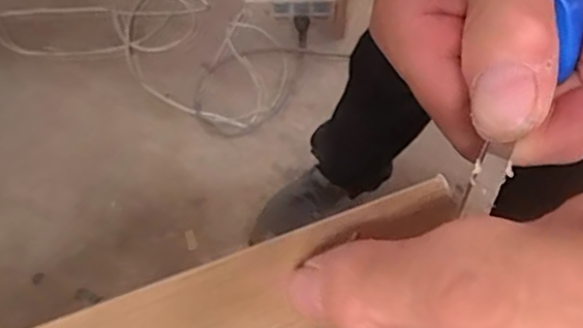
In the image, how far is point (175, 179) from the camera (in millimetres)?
1147

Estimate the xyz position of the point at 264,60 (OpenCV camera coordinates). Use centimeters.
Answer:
(-5.1, -20.4, 119.8)

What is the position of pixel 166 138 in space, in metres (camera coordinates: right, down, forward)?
(-0.235, -0.052, 1.195)

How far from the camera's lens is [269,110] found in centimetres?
117.9

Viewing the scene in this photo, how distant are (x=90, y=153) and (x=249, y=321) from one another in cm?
110.7

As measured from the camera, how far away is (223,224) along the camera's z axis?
1050 millimetres

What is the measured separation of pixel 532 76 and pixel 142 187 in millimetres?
1050

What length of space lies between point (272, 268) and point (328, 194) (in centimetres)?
86.4

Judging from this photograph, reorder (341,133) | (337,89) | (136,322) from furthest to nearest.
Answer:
(337,89)
(341,133)
(136,322)

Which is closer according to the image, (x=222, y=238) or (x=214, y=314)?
(x=214, y=314)

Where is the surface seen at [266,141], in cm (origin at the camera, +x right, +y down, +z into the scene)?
(-4.3, -4.3, 112.2)

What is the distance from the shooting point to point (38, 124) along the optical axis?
3.988 ft

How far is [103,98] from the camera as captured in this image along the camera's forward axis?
1.229 meters

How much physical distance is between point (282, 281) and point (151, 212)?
98.2 cm

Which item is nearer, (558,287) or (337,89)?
(558,287)

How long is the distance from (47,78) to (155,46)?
0.228 m

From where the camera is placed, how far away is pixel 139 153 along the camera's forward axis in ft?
3.891

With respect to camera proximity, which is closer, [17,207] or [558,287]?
[558,287]

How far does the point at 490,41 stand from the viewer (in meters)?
0.147

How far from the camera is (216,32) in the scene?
1.242 metres

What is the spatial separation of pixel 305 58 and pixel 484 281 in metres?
1.123

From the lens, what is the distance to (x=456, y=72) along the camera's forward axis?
0.550 feet

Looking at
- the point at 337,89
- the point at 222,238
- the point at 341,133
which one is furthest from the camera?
the point at 337,89
